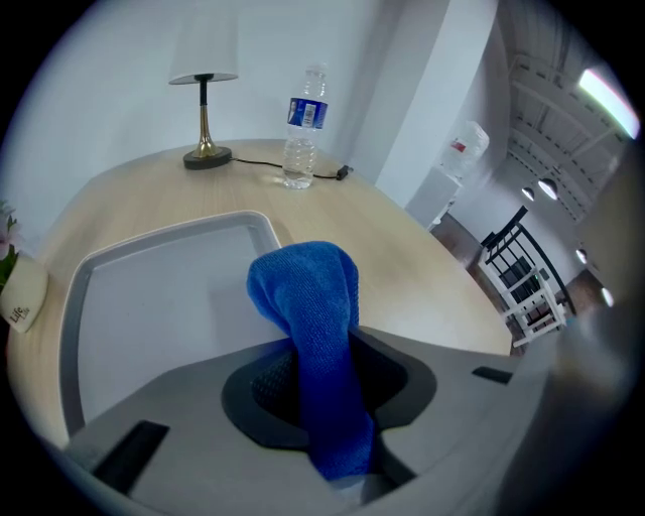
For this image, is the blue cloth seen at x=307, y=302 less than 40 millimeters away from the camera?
no
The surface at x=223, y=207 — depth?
about 19.8 centimeters
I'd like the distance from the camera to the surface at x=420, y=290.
about 20.9 centimeters
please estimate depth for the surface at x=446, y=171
about 90.4 centimeters
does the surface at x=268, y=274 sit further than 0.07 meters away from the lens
yes
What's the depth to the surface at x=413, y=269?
about 23.7 centimeters
